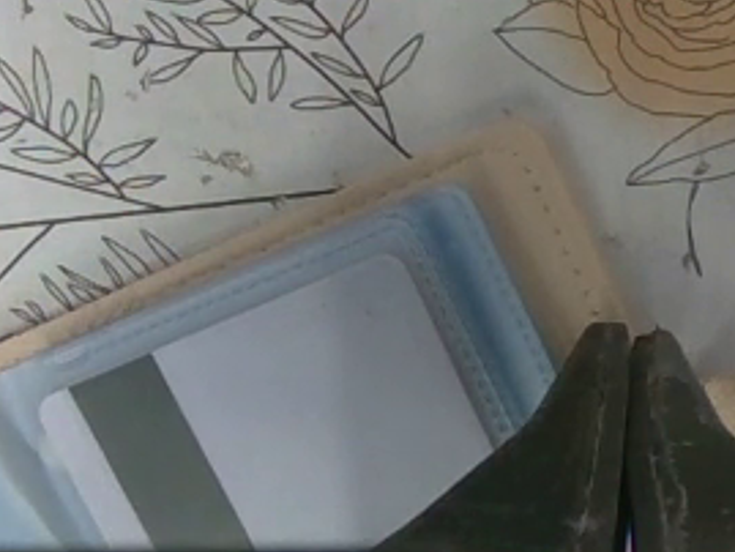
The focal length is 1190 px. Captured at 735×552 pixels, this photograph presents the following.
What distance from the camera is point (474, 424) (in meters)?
0.152

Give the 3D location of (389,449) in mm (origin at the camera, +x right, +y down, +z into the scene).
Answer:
(4, 22, 155)

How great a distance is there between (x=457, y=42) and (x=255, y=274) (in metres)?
0.039

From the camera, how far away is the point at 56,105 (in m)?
0.166

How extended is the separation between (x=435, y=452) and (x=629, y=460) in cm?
5.6

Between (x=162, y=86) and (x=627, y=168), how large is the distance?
6.1cm

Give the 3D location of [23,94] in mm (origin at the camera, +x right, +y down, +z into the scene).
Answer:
(-43, -24, 167)

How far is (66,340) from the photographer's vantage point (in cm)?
17.0

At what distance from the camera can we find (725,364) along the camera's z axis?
0.485 ft

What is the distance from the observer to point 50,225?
0.171m

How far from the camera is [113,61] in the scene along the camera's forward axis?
16.2 centimetres

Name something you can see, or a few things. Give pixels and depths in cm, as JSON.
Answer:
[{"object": "card", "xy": [288, 424], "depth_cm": 15.7}]

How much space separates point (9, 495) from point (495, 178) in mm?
80

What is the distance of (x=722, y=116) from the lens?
5.50 inches

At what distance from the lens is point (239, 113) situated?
0.159 meters
